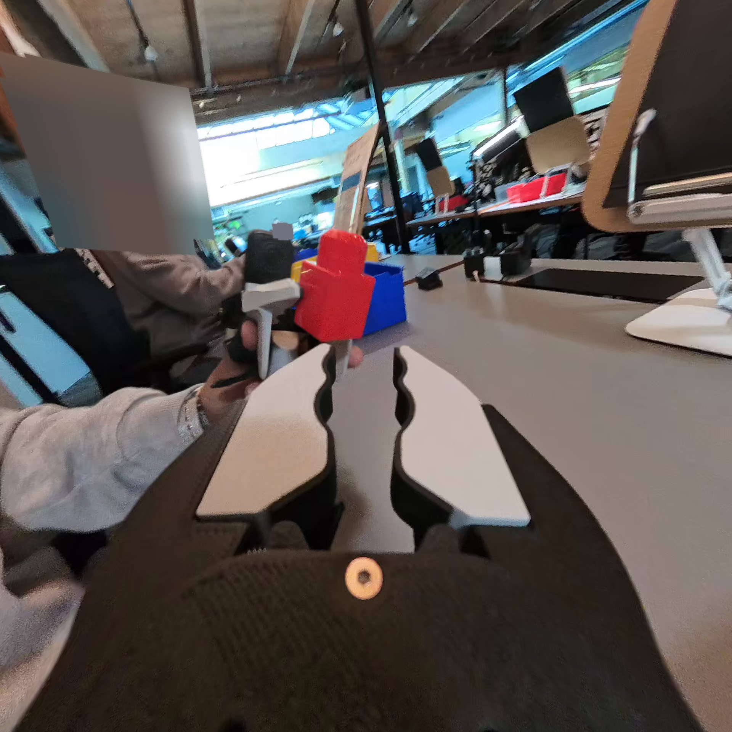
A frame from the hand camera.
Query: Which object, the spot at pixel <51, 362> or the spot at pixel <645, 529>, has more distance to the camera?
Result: the spot at pixel <51, 362>
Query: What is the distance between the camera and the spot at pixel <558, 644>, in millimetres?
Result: 44 millimetres
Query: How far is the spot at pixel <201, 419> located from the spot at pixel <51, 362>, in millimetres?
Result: 4616 millimetres
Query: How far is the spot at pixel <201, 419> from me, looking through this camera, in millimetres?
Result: 300 millimetres
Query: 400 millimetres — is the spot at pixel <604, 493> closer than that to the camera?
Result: yes
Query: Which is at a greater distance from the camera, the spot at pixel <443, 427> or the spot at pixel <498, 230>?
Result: the spot at pixel <498, 230>
